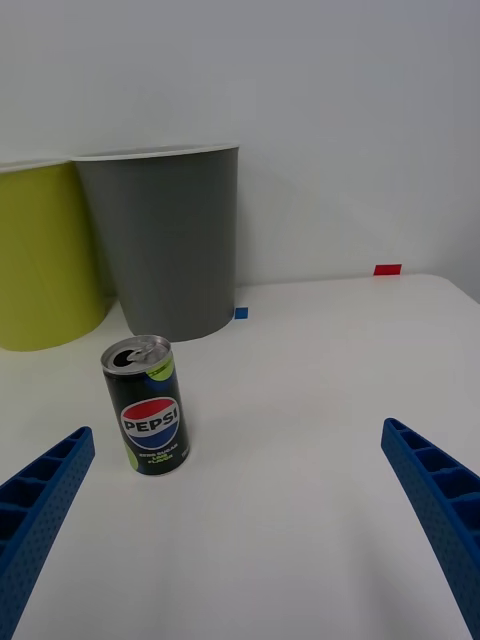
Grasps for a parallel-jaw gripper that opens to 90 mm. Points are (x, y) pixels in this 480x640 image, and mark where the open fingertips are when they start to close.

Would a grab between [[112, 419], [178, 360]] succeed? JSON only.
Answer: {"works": true}

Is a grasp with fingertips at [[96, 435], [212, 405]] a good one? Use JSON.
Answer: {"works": false, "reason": "misses"}

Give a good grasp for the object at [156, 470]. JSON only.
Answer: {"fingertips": [[94, 397], [189, 373]]}

